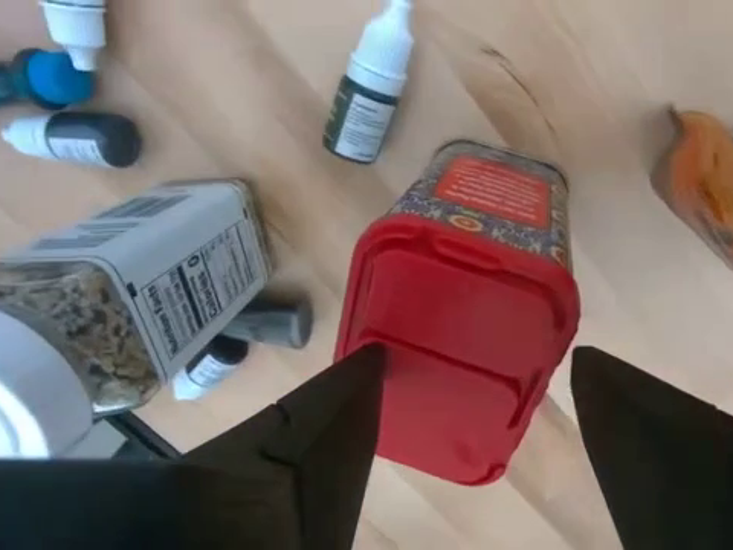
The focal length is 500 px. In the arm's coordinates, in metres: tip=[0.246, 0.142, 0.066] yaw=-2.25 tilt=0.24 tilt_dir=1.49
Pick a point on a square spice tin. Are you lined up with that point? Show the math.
Square spice tin: at (466, 358)
Where the gripper would land: (488, 360)
Error right in the picture ≈ -0.005 m
Error up in the picture ≈ 0.000 m
Picture right, in the arm's axes = (cos(yaw), sin(yaw)) = (cos(-2.25), sin(-2.25)) = (-0.628, -0.778)
Picture up, in the arm's axes = (-sin(yaw), cos(yaw)) = (0.778, -0.628)
Move = error right × picture right + error up × picture up = -0.005 × (-0.628, -0.778) + 0.000 × (0.778, -0.628) = (0.003, 0.004) m
Target = tip + move = (0.246, 0.142) + (0.003, 0.004) = (0.249, 0.146) m
Length of the move = √(0.003² + 0.004²) = 0.005 m
Lined up (within 0.02 m)? 0.005 < 0.02, so yes
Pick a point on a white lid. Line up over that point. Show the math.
White lid: at (14, 385)
Where the gripper would land: (488, 360)
Error right in the picture ≈ -0.095 m
Error up in the picture ≈ 0.000 m
Picture right, in the arm's axes = (cos(yaw), sin(yaw)) = (cos(-2.25), sin(-2.25)) = (-0.628, -0.778)
Picture up, in the arm's axes = (-sin(yaw), cos(yaw)) = (0.778, -0.628)
Move = error right × picture right + error up × picture up = -0.095 × (-0.628, -0.778) + 0.000 × (0.778, -0.628) = (0.060, 0.074) m
Target = tip + move = (0.246, 0.142) + (0.060, 0.074) = (0.306, 0.216) m
Length of the move = √(0.060² + 0.074²) = 0.095 m
Lined up to begin with (within 0.02 m)? 0.095 ≥ 0.02, so no
